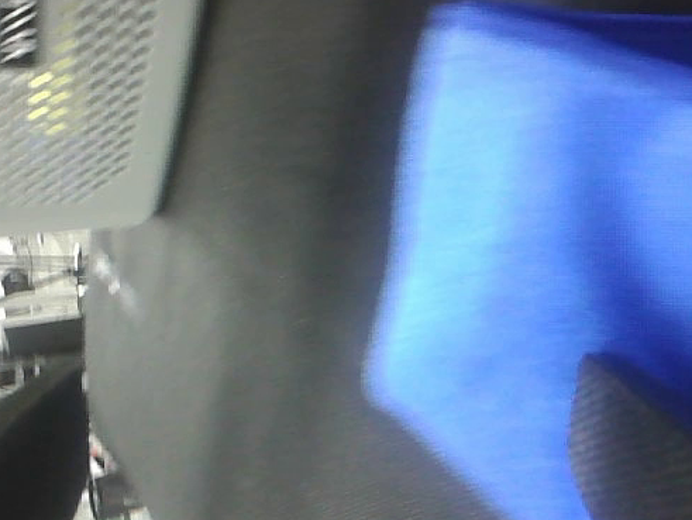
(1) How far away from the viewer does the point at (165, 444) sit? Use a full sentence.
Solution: Measured from the camera, the point at (165, 444) is 0.487 m away.
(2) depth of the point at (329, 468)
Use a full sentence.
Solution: The point at (329, 468) appears at a camera distance of 0.301 m.
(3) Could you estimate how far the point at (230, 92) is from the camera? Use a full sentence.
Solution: In camera coordinates, the point at (230, 92) has a depth of 0.349 m.
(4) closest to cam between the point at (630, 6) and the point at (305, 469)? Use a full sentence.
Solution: In the comparison between the point at (630, 6) and the point at (305, 469), the closer to the camera is the point at (630, 6).
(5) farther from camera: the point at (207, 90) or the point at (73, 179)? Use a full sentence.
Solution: Given the point at (207, 90) and the point at (73, 179), the farther one from the lens is the point at (73, 179).
